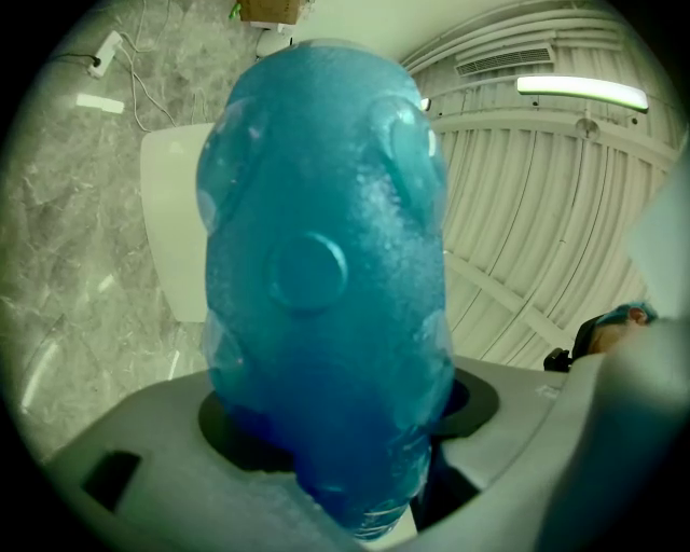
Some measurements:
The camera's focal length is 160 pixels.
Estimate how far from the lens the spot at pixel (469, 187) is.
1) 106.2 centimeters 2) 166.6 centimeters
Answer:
2)
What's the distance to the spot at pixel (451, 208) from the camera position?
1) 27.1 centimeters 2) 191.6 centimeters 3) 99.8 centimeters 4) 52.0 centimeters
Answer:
2)
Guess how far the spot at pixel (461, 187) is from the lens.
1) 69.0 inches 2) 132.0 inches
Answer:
1)
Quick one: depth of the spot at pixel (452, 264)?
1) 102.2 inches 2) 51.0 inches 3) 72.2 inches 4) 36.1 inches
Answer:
3)
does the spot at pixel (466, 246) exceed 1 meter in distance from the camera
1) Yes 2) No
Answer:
1)
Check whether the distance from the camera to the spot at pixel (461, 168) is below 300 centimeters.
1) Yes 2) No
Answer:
1)
